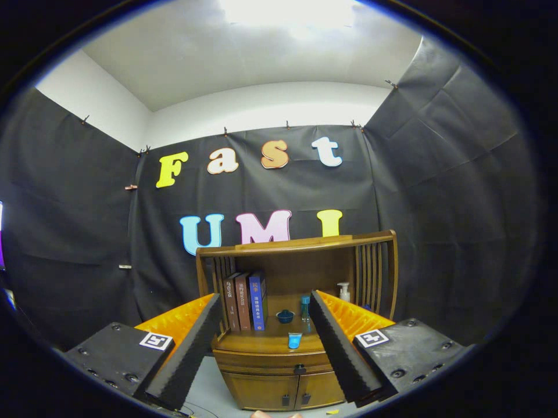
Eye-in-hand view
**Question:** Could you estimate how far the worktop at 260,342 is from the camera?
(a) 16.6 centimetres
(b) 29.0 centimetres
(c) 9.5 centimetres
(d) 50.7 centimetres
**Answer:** d

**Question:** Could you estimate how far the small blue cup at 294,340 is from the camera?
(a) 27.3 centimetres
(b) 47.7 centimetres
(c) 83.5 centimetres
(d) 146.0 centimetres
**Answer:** b

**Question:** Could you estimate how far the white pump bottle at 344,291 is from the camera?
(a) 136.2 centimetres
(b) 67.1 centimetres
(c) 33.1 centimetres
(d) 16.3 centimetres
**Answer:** b

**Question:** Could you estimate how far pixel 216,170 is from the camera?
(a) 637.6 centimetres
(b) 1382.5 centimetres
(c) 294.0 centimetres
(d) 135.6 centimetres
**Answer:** d

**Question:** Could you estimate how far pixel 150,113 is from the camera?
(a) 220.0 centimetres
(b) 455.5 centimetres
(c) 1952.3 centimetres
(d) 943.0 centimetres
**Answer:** a

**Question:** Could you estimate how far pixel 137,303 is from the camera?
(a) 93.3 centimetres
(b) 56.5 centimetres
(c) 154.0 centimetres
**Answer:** a

